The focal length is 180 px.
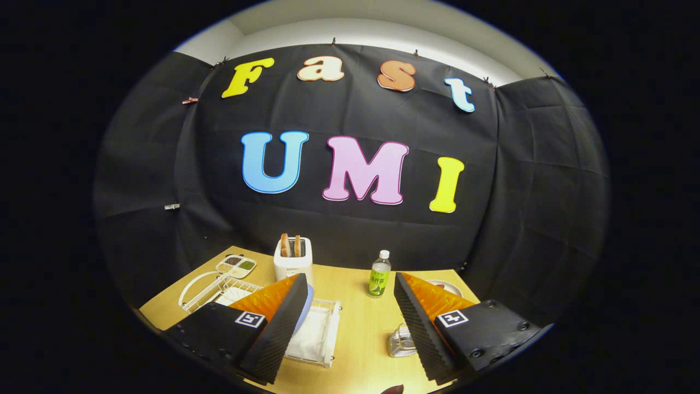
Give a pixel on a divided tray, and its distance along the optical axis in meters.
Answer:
(236, 266), 0.565 meters

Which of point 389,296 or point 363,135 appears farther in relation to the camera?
point 363,135

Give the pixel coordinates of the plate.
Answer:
[308,306]

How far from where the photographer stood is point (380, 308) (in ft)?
1.61

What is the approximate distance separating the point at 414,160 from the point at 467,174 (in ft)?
1.06

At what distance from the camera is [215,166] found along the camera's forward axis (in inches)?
25.97

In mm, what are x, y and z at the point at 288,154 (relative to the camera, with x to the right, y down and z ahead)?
(-282, -243, 692)

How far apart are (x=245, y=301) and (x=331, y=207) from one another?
683mm

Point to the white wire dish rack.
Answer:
(320, 333)

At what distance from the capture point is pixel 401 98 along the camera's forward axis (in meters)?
0.68

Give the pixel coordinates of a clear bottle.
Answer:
[379, 275]

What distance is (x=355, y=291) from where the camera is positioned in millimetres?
577

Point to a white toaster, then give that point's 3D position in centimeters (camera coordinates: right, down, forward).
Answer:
(293, 261), at (-18.2, 19.3, 47.8)

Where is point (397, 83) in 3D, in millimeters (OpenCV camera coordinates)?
(203, -668, 662)

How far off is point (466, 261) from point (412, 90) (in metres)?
1.16

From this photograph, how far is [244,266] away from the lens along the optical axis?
0.58m

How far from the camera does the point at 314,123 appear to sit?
0.68 m

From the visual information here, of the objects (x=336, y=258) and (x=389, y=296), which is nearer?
(x=389, y=296)

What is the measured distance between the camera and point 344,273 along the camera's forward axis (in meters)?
0.69

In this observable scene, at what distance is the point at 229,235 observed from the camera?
29.58 inches

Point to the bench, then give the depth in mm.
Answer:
(360, 328), 396 mm

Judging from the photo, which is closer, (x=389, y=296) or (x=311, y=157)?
(x=389, y=296)

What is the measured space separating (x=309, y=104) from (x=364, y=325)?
965 mm
